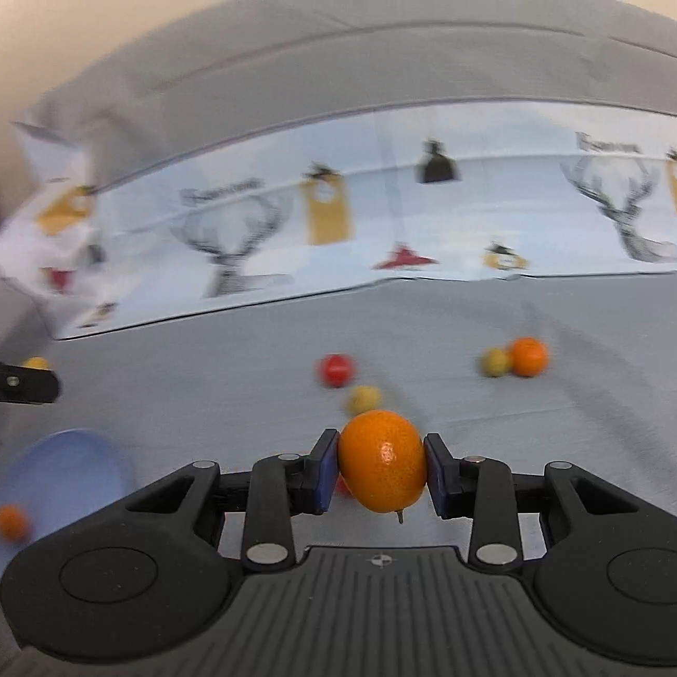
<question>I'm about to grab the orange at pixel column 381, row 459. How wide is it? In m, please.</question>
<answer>0.035 m.</answer>
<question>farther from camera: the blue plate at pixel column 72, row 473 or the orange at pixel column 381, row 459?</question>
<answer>The blue plate.</answer>
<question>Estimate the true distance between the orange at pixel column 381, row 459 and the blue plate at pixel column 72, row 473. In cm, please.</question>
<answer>35.3 cm.</answer>
